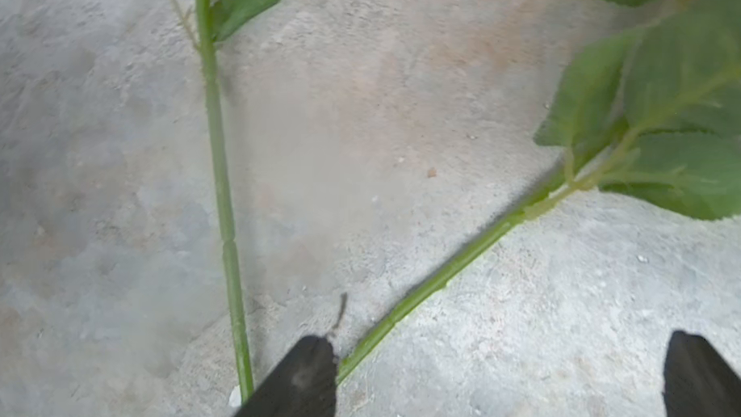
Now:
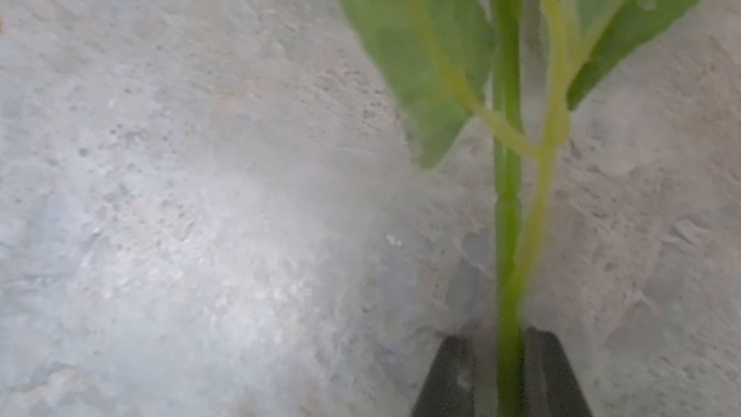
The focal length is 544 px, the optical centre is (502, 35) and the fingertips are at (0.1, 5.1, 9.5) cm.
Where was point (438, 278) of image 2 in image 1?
[672, 278]
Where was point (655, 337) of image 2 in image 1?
out of view
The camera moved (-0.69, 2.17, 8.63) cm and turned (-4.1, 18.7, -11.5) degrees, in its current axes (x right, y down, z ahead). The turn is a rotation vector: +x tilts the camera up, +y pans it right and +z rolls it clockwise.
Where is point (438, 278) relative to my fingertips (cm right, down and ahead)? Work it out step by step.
Match in image 1: (672, 278)
Lens distortion: small, but non-square pixels can throw off triangulation
Depth by eye ≈ 10.0 cm
Right of the camera ≈ -1.2 cm
Down from the camera ≈ 4.2 cm
From the fingertips = (right, down, depth) - fingertips = (-1.2, 4.2, 10.0) - (0.1, 5.1, 9.5) = (-1.3, -0.9, 0.5) cm
Between the fingers? maybe
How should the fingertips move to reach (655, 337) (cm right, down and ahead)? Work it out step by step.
Match in image 1: out of view, so can't triangulate
Depth by eye ≈ 10.4 cm
Right of the camera ≈ 2.9 cm
Down from the camera ≈ 5.4 cm
From the fingertips = (right, down, depth) - fingertips = (2.9, 5.4, 10.4) - (0.1, 5.1, 9.5) = (2.8, 0.3, 0.9) cm
Between the fingers? maybe
